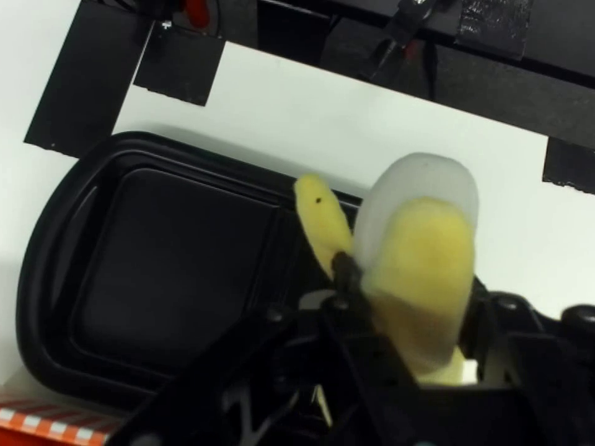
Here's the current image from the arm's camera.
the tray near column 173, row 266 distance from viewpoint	0.288 m.
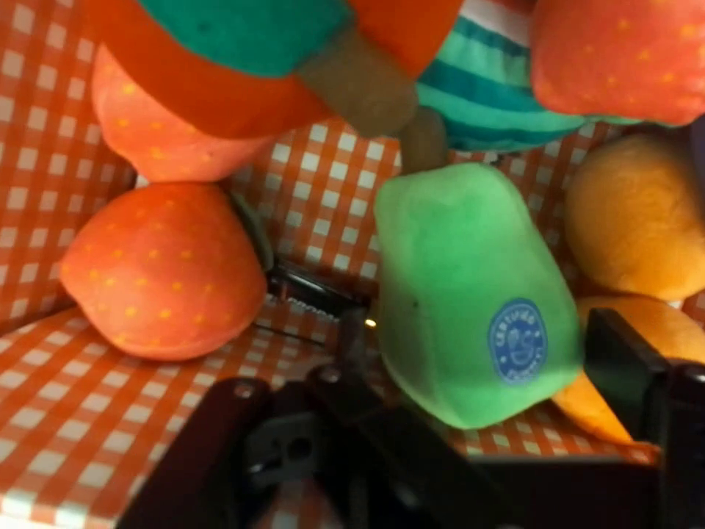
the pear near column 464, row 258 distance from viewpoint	0.146 m.
